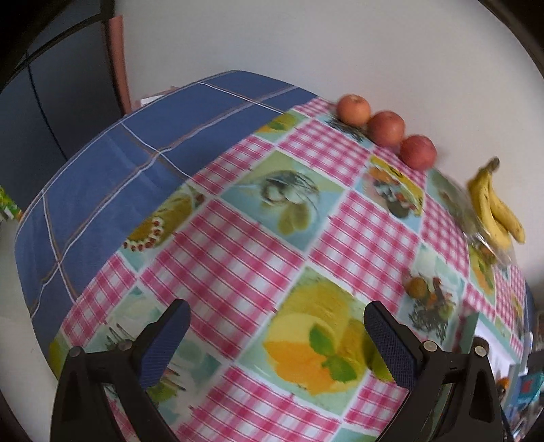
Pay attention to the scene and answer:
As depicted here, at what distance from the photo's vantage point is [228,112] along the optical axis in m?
0.309

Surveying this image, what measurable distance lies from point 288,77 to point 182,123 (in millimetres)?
299

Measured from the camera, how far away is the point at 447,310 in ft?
0.632

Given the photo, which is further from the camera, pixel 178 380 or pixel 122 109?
pixel 122 109

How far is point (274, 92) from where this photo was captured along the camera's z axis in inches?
14.51

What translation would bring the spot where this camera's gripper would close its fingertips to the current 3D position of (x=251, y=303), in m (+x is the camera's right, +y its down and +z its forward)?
(-0.021, 0.021, 0.045)

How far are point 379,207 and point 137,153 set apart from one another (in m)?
0.350

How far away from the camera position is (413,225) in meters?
0.240

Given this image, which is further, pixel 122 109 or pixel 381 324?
pixel 122 109

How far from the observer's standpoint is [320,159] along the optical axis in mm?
269

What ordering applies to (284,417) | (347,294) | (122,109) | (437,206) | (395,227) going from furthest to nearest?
(122,109) → (437,206) → (395,227) → (347,294) → (284,417)

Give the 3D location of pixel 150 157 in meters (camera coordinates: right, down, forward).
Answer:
(-0.175, -0.115, 0.239)

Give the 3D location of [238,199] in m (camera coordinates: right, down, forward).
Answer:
(-0.040, -0.043, 0.222)

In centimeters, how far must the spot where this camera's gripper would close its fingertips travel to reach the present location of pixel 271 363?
7.3

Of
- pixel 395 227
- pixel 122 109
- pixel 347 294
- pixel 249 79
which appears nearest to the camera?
pixel 347 294

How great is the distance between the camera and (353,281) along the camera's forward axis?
19.7 cm

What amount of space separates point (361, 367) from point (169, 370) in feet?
0.568

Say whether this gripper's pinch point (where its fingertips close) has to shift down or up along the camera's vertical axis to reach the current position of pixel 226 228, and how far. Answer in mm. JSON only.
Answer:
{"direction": "up", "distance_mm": 46}

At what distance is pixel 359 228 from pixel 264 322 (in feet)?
0.484

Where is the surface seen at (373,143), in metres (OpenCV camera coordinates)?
(0.182, -0.179, 0.328)

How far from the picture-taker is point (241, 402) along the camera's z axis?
0.133 meters

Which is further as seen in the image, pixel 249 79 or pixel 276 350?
pixel 249 79

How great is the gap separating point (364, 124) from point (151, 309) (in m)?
0.427

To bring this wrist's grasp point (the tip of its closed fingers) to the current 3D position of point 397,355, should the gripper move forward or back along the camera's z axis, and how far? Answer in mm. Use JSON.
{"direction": "back", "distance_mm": 63}

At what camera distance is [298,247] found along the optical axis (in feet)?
0.675

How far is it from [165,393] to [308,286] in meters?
0.166

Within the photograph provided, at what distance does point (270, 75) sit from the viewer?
1.348ft
